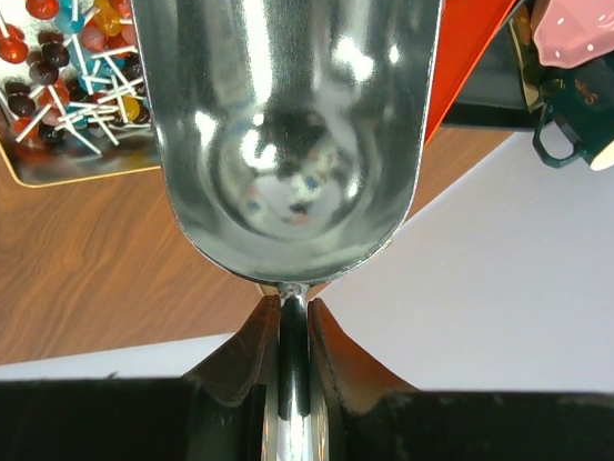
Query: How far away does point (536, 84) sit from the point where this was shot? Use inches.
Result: 19.5 in
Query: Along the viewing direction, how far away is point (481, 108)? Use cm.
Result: 49.2 cm
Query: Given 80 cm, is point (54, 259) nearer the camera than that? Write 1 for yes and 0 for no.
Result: 1
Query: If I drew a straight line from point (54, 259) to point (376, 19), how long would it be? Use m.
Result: 0.421 m
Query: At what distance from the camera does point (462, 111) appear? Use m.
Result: 0.471 m
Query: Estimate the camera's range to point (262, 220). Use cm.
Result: 11.0 cm
